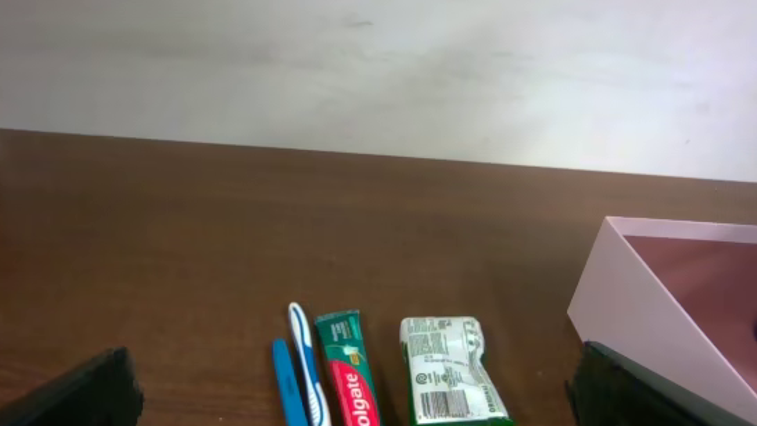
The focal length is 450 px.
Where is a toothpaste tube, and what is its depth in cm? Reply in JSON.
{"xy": [337, 325], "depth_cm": 32.9}
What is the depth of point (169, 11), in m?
0.560
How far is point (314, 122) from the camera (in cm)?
62.0
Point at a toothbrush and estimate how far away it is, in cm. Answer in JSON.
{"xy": [319, 410], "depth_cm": 26.3}
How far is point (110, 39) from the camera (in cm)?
58.2
